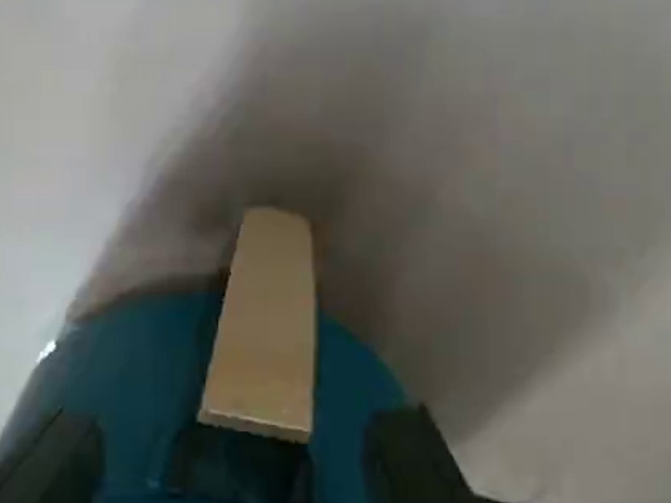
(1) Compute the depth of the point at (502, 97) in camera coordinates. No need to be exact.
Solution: Roughly 278 mm from the viewpoint.
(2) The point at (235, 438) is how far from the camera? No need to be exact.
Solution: 215 mm from the camera.
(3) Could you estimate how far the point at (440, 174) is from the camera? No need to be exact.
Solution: The point at (440, 174) sits about 295 mm away.
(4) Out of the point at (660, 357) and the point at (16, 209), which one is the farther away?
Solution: the point at (660, 357)
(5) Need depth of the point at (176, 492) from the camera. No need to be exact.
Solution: About 201 mm.
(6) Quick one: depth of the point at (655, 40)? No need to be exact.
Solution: It's roughly 268 mm from the lens.
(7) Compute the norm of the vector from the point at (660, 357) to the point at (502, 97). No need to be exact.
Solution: 181 mm
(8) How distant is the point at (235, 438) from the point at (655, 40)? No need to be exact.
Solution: Estimated: 235 mm.
